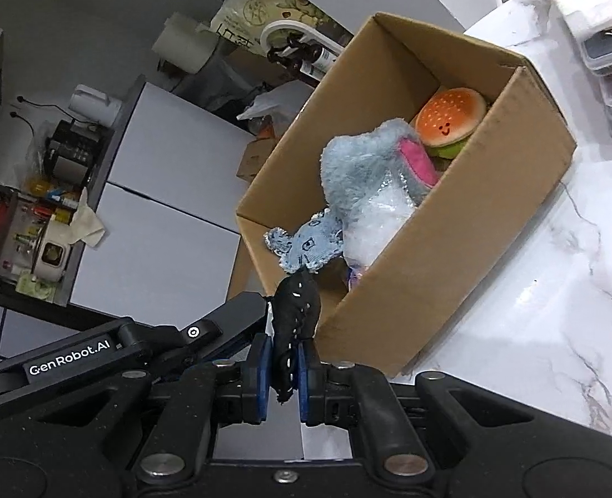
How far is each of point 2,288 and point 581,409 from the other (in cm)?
195.0

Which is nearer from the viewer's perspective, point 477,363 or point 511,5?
point 477,363

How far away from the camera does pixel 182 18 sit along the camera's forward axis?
5.122 ft

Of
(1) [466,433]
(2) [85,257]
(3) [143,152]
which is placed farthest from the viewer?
(3) [143,152]

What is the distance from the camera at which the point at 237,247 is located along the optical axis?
1806 millimetres

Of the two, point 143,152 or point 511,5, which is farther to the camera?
point 143,152

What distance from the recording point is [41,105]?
5.412 feet

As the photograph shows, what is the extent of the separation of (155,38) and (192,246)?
125.1cm

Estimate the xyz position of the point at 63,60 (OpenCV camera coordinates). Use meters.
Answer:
(-1.244, -0.979, 1.716)

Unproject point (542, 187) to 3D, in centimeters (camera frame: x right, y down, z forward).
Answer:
(13.5, -3.5, 20.7)

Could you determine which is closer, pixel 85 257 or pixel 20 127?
pixel 85 257

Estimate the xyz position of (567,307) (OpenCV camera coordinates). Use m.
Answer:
(0.153, 0.034, 0.206)

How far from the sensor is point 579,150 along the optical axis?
22.5 cm

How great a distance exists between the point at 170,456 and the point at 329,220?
0.26 meters

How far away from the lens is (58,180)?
1.58m

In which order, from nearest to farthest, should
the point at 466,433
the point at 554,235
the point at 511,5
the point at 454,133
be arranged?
the point at 466,433, the point at 554,235, the point at 454,133, the point at 511,5

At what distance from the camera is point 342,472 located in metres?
0.06

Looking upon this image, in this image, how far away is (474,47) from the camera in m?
0.20

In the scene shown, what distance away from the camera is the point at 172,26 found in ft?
5.04

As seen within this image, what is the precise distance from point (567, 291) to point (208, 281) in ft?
5.27

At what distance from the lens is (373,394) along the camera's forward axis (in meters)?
0.08

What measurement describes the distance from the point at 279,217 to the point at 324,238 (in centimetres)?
6.5
